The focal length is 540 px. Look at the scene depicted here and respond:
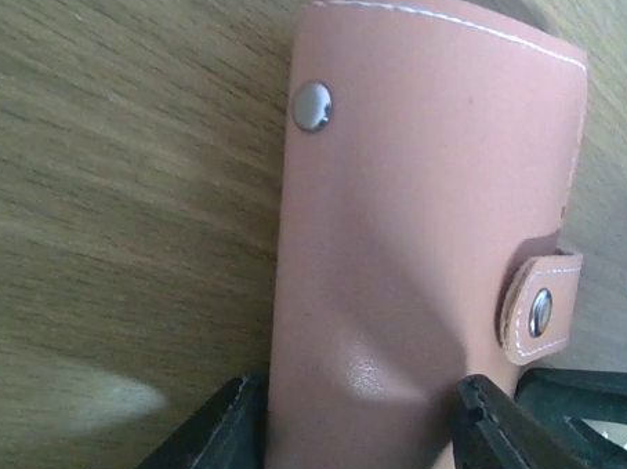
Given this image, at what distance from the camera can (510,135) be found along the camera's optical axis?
3.36 inches

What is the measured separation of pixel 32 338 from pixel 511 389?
0.292 ft

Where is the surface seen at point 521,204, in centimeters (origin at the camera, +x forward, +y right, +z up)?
(9.3, 3.7, 0.5)

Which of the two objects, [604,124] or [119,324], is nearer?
[119,324]

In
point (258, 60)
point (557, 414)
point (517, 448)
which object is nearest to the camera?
point (517, 448)

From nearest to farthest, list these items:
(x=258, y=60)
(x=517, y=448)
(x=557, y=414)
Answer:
(x=517, y=448) → (x=258, y=60) → (x=557, y=414)

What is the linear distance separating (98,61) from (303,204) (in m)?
0.034

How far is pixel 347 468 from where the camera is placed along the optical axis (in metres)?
0.085

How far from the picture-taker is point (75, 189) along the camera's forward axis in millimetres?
77

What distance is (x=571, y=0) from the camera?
0.124m

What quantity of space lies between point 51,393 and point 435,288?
0.192ft

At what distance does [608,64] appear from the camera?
13.7 cm

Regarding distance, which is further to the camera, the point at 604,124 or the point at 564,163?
the point at 604,124

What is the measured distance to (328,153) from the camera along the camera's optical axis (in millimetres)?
78

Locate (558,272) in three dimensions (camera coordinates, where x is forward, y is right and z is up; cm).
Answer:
(10.5, 4.9, -0.8)

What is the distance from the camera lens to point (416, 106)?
0.075 metres

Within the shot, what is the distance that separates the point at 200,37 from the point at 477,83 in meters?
0.042

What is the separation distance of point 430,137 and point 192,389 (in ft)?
0.187

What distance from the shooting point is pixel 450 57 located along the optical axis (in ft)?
0.248

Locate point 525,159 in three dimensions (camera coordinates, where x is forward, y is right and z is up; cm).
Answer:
(9.0, 3.6, 1.3)

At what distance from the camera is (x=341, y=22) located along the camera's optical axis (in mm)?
74

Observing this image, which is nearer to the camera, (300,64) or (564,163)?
(300,64)
